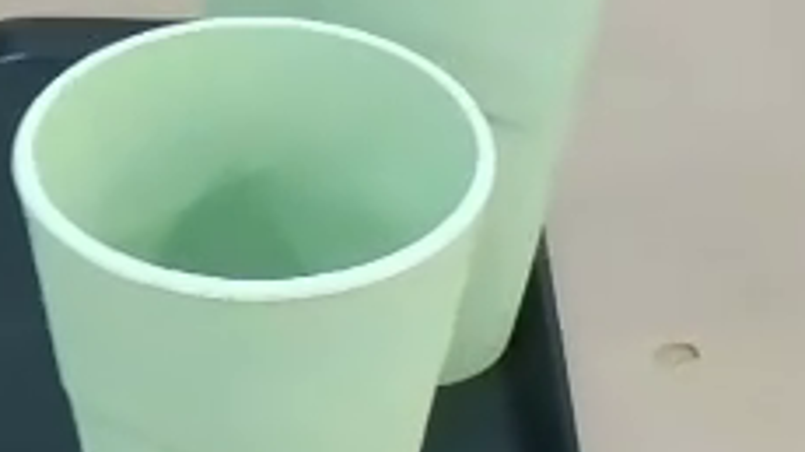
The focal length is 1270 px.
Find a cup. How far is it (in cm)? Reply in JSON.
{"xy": [250, 194], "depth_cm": 28.1}
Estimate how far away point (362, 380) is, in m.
0.219
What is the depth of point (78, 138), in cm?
24.7
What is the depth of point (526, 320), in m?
0.412
